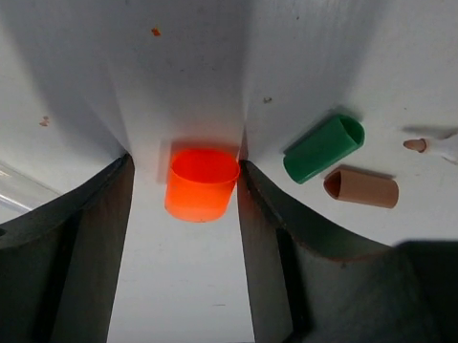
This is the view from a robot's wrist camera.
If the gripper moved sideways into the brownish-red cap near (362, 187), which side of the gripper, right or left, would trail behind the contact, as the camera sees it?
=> Left.
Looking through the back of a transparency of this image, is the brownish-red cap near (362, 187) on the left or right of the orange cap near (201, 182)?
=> Left.
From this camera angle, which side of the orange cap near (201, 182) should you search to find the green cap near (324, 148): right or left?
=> Right.
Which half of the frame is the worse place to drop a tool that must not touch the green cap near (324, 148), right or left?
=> Right.
